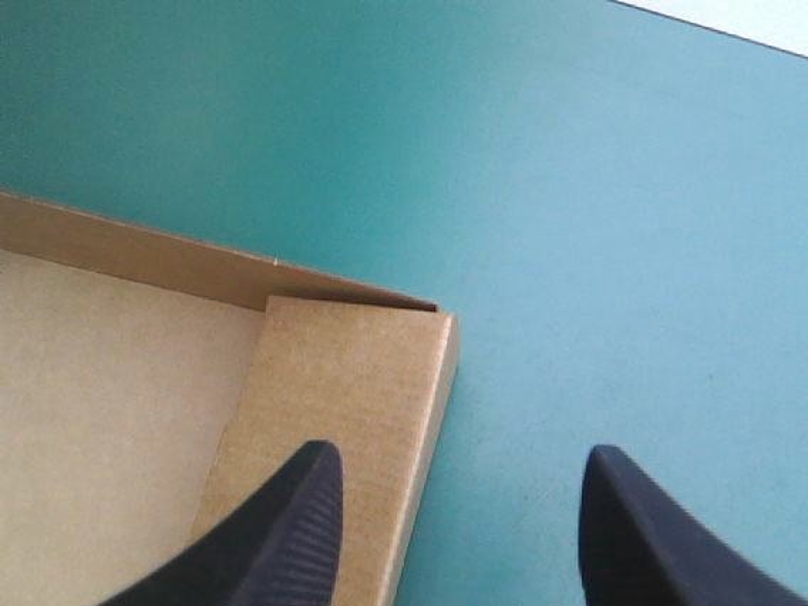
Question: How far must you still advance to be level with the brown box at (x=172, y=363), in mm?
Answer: 233 millimetres.

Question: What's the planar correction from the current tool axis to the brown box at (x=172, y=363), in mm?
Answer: Left by 149 millimetres, down by 85 millimetres.

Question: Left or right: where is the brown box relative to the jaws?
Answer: Left.

